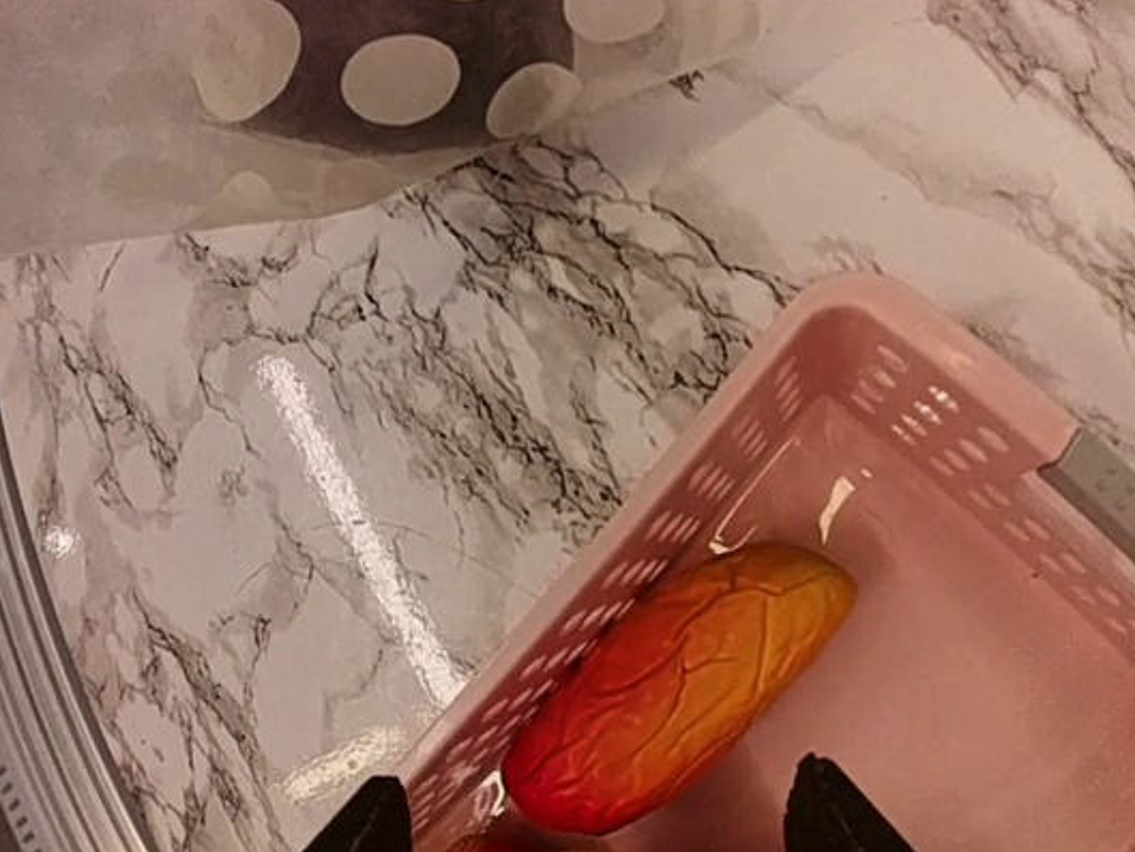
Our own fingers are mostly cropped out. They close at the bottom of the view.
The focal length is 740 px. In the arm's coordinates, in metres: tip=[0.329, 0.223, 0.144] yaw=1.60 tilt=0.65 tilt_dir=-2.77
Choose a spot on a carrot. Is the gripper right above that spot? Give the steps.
Carrot: pixel (676, 683)
Going straight down, the gripper lands at: (676, 688)
Offset right in the picture ≈ 0.000 m
Offset up in the picture ≈ 0.002 m
Picture right, in the arm's axes = (cos(yaw), sin(yaw)) = (cos(1.60), sin(1.60)) = (-0.029, 1.000)
Picture up, in the arm's axes = (-sin(yaw), cos(yaw)) = (-1.000, -0.029)
Move = offset right × picture right + offset up × picture up = 0.000 × (-0.029, 1.000) + 0.002 × (-1.000, -0.029) = (-0.002, 0.000) m
Target = tip + move = (0.329, 0.223) + (-0.002, 0.000) = (0.327, 0.223) m
Length of the move = √((-0.002)² + 0.000²) = 0.002 m
Lined up (within 0.02 m)? 0.002 < 0.02, so yes
